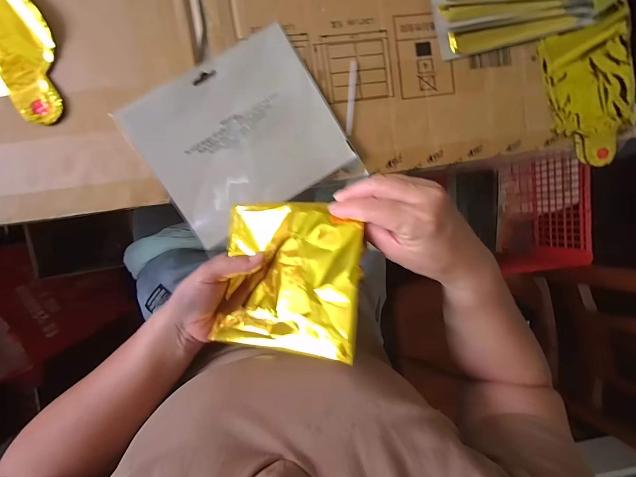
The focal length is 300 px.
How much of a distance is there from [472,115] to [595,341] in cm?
74.5

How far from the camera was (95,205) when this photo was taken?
12.07 inches

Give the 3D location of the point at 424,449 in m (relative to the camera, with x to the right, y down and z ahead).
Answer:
(0.071, 0.141, 0.206)

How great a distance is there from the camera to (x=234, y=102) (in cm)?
31.5

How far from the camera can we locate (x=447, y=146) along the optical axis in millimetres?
359

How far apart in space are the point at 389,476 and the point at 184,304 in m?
0.210

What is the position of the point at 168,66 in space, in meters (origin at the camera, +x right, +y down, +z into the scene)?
(-0.154, -0.177, 0.302)

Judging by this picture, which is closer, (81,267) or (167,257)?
(167,257)

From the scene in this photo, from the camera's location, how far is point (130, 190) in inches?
12.13

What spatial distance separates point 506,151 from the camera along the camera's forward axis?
36.7 cm

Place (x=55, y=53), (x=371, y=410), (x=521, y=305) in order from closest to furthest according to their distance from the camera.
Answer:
(x=371, y=410) → (x=55, y=53) → (x=521, y=305)

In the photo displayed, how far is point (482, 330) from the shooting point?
0.294 metres

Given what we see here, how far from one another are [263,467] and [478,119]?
0.405 metres

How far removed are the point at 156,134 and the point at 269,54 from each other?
0.478 feet

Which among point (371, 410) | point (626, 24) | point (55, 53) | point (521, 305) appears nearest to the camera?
point (371, 410)

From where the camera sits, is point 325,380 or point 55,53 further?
point 55,53

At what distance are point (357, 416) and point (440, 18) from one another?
0.400 meters

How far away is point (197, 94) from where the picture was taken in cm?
30.8

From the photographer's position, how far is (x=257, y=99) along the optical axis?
0.316m

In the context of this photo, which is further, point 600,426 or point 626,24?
point 600,426

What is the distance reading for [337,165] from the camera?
33.4 centimetres

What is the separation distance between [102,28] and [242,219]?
236mm

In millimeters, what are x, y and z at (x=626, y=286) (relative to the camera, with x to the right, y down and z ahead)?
(932, 145, 931)
